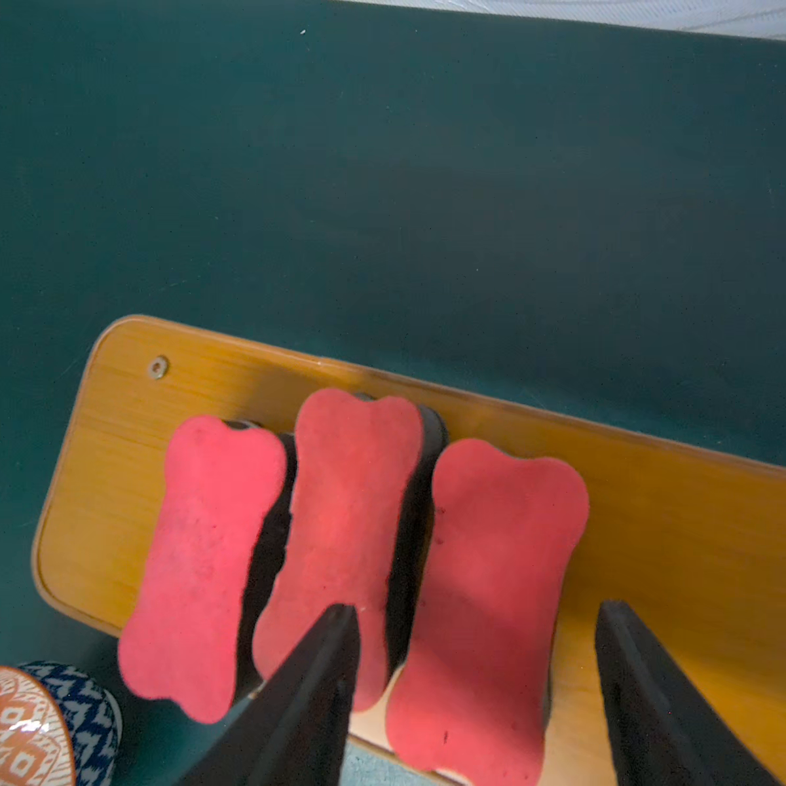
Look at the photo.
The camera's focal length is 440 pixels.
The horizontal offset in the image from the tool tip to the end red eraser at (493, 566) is 0.3 centimeters to the right.
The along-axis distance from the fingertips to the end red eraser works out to 1.2 centimeters.
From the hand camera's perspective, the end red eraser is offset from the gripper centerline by 0.7 centimeters up.
